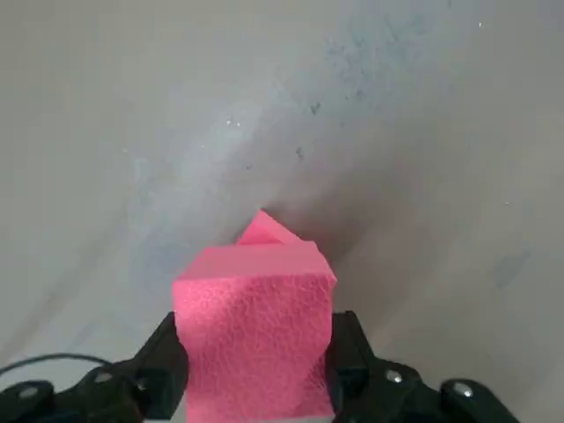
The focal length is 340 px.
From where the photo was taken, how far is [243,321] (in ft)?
0.371

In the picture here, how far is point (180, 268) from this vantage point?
0.247 m

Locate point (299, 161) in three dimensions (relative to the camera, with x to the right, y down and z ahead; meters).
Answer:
(0.010, -0.038, 0.242)

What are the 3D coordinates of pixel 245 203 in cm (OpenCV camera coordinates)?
(-2.8, -0.9, 24.4)

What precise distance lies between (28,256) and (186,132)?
0.144 meters

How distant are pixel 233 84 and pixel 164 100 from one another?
4.8cm

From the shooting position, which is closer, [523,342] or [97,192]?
[97,192]

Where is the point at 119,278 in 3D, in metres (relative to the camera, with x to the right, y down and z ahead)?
(-0.120, 0.046, 0.246)

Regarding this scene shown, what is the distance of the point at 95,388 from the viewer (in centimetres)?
8.6

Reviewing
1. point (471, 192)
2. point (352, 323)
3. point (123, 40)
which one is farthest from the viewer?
point (471, 192)

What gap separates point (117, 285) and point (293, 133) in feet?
0.550

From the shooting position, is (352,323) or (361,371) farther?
(352,323)

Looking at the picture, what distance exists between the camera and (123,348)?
252 millimetres

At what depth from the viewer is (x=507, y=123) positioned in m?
0.245

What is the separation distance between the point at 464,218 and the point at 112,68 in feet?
0.892

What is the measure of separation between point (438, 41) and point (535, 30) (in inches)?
2.74

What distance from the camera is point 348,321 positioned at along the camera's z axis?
129 mm

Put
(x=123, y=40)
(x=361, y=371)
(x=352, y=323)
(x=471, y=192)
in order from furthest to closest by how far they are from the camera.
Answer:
(x=471, y=192) > (x=123, y=40) > (x=352, y=323) > (x=361, y=371)

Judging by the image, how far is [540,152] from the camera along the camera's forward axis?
0.816 feet

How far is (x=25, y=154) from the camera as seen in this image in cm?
23.3

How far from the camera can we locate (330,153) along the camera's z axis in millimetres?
242

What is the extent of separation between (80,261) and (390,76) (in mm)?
257

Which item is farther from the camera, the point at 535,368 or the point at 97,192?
the point at 535,368
